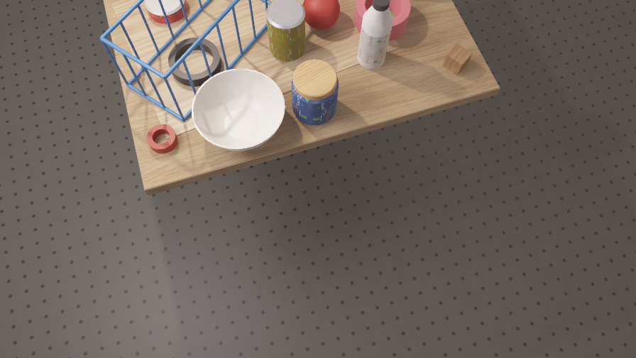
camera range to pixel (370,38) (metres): 0.975
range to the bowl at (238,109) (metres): 1.014
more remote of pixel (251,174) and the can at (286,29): pixel (251,174)
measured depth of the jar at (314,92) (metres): 0.916
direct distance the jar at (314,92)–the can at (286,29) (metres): 0.146
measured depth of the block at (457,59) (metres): 1.032
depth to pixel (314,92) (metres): 0.916
